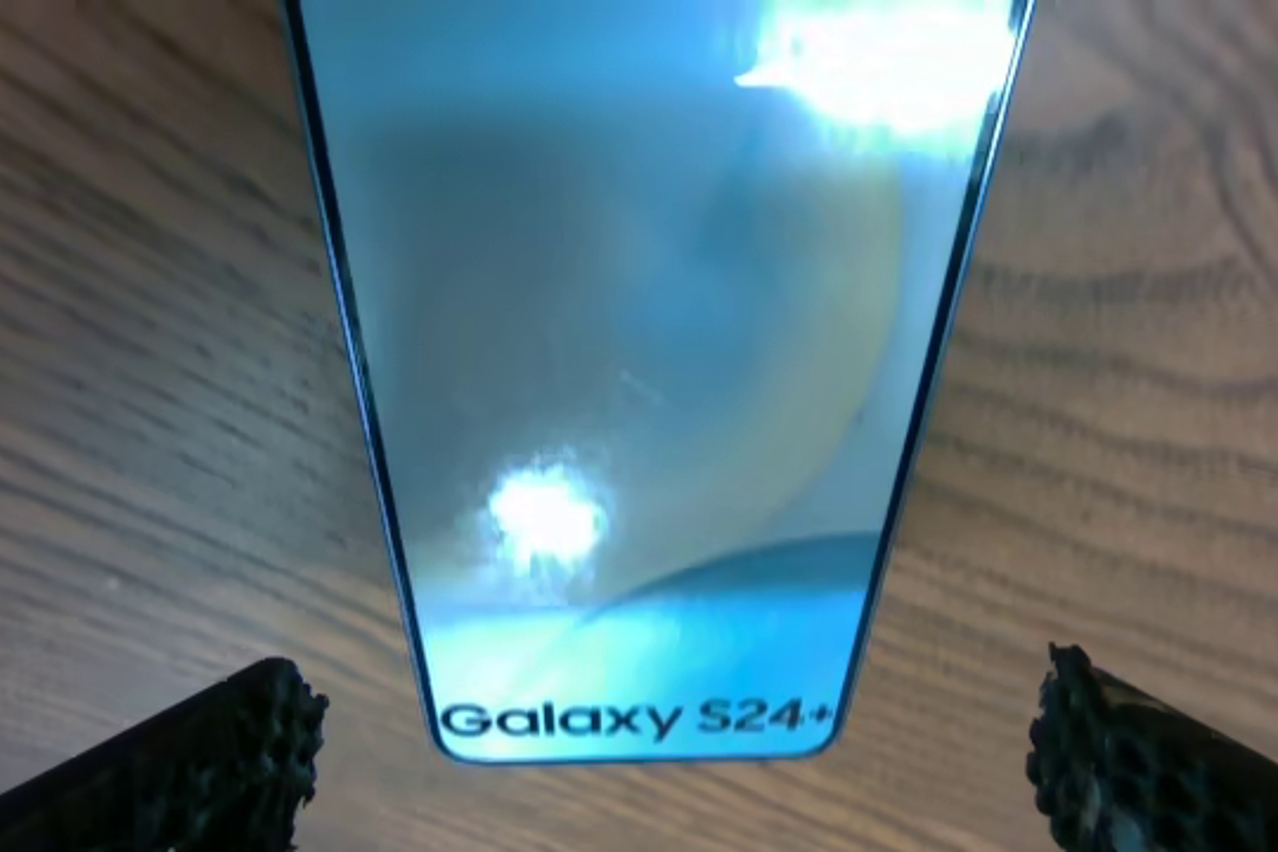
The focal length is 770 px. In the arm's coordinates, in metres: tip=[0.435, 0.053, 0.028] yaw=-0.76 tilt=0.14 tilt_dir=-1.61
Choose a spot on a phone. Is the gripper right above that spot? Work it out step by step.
Phone: pixel (652, 188)
Going straight down, the gripper lands at: (663, 570)
Error right in the image ≈ -0.001 m
Error up in the image ≈ 0.057 m
Image right, in the arm's axes = (cos(yaw), sin(yaw)) = (cos(-0.76), sin(-0.76)) = (0.725, -0.689)
Image up, in the arm's axes = (-sin(yaw), cos(yaw)) = (0.689, 0.725)
Move = error right × image right + error up × image up = -0.001 × (0.725, -0.689) + 0.057 × (0.689, 0.725) = (0.039, 0.042) m
New position = tip + move = (0.435, 0.053) + (0.039, 0.042) = (0.474, 0.095) m
Distance to move = √(0.039² + 0.042²) = 0.057 m
Lined up (within 0.02 m)? 0.057 ≥ 0.02, so no
